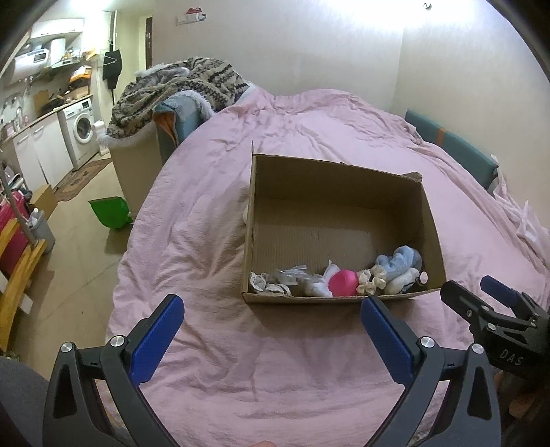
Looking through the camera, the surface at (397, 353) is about 2.6 inches away.
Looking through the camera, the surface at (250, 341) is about 9.2 inches away.
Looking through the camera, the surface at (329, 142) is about 32.6 inches away.
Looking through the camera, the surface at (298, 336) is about 9.8 inches away.
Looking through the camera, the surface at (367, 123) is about 43.9 inches away.
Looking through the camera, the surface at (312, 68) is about 51.5 inches away.
